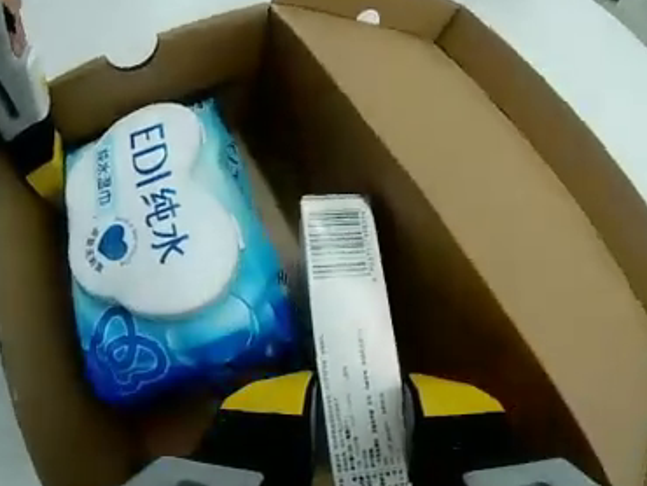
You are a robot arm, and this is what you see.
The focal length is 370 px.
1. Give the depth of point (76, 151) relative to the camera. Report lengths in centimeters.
Around 15.9 centimeters.
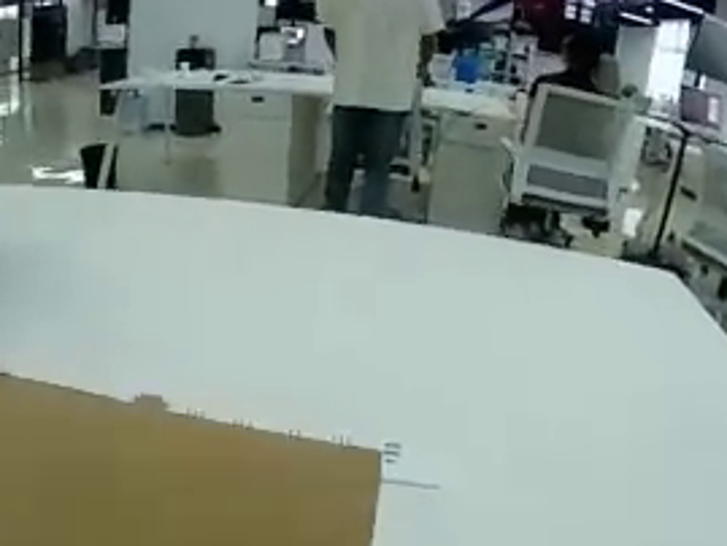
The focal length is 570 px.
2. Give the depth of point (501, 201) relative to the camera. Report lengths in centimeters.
Around 300.2 centimeters.
